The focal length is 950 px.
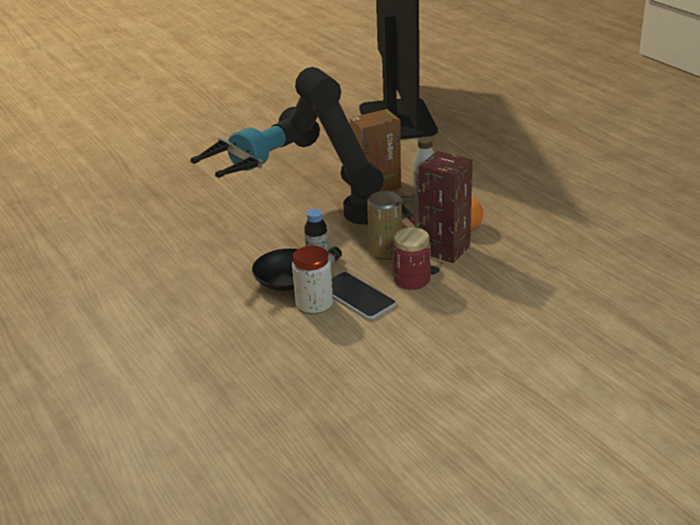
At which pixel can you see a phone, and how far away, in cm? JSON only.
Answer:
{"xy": [360, 296], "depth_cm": 176.6}

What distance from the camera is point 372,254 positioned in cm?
188.5

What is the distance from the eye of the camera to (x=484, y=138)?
2.299m

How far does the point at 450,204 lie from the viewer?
1.788 meters

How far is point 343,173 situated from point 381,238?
0.661ft

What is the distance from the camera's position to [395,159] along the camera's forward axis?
206.9cm

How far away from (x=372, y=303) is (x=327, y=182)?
489mm

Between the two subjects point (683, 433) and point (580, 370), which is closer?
point (683, 433)

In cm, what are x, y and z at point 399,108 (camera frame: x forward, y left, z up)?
(243.9, -12.7, 39.3)

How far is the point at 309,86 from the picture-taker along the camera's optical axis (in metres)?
1.790

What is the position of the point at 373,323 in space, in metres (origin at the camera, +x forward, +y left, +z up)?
(1.709, -0.042, -0.109)

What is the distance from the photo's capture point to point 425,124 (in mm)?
2356

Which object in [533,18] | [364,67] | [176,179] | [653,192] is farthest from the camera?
[533,18]

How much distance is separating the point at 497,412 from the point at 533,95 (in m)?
1.223

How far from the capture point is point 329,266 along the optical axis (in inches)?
67.16

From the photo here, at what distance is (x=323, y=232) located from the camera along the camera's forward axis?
1.848 metres

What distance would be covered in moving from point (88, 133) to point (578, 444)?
1.536m

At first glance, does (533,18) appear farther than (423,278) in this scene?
Yes

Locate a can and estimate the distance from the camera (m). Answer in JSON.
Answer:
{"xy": [383, 222], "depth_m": 1.828}
